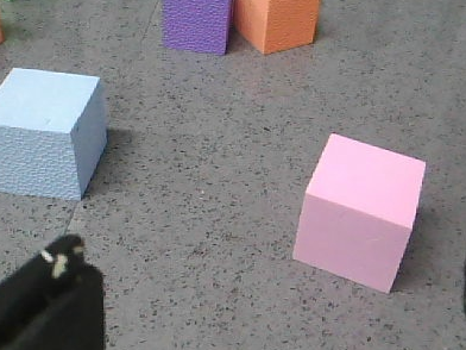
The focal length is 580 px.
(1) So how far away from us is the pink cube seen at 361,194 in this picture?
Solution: 34 centimetres from the camera.
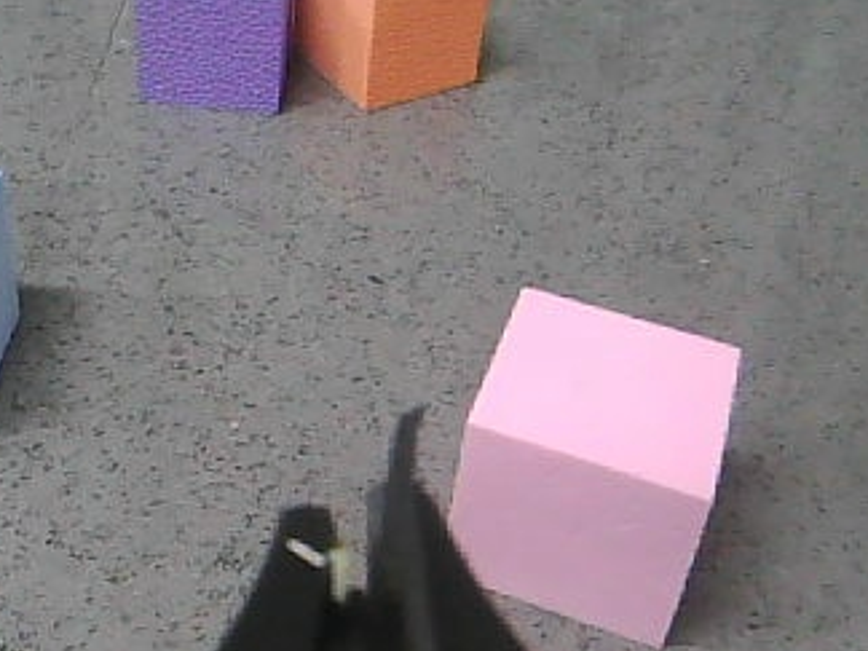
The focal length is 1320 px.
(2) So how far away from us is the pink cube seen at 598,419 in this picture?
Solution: 33 centimetres from the camera.
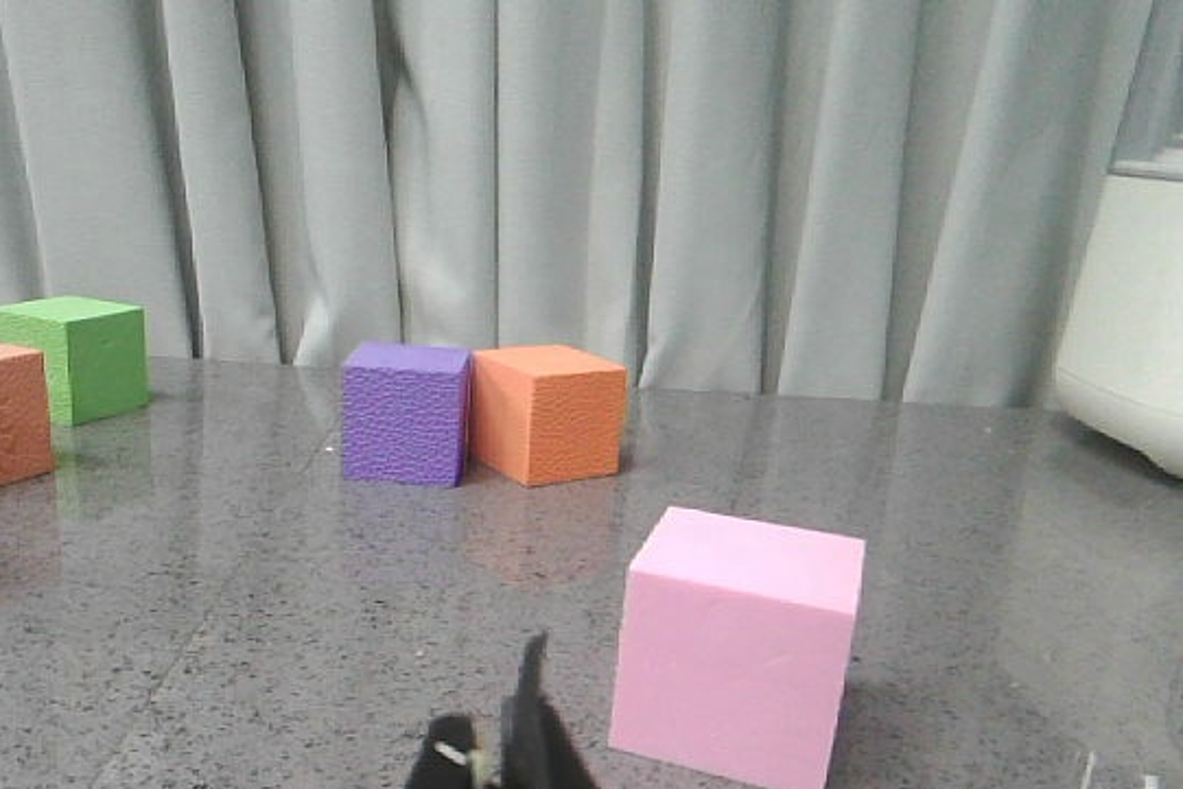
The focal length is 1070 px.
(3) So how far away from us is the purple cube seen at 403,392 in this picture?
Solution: 53 centimetres from the camera.
